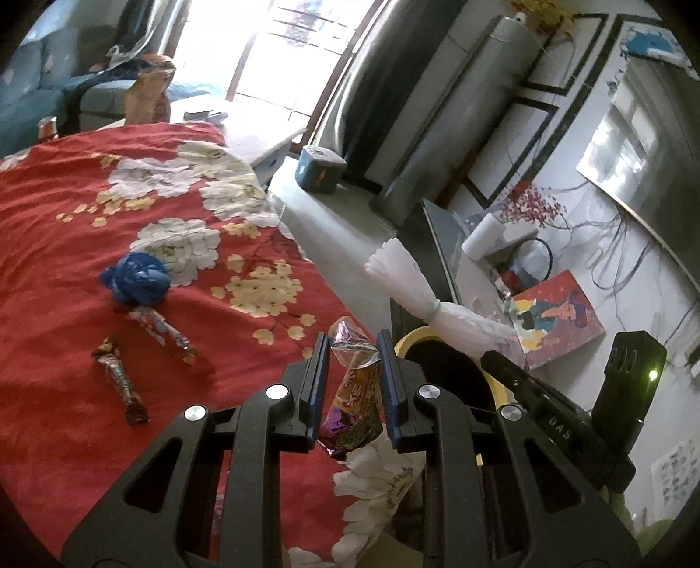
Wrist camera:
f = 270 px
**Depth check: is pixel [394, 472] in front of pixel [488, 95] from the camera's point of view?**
Yes.

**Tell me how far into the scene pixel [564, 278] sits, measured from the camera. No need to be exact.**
Approx. 77 centimeters.

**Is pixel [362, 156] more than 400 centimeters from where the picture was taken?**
No.

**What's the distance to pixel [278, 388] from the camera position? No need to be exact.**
Approx. 8 centimeters.

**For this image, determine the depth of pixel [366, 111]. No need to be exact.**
Approx. 161 centimeters.

